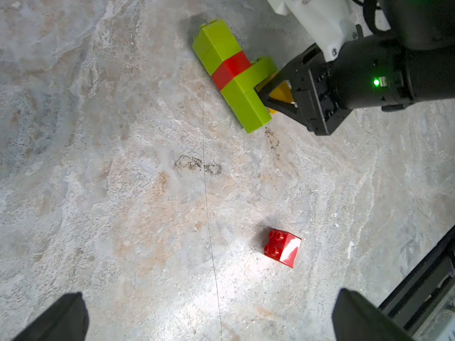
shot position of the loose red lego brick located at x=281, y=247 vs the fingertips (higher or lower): higher
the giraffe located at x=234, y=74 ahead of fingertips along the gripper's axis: 0.230 metres
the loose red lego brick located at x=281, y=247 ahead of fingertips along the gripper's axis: 0.150 metres
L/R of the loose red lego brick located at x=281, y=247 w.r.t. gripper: right
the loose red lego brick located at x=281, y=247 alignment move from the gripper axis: right: 0.080 metres, down: 0.125 metres
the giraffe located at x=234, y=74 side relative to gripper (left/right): right
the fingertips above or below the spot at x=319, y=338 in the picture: above
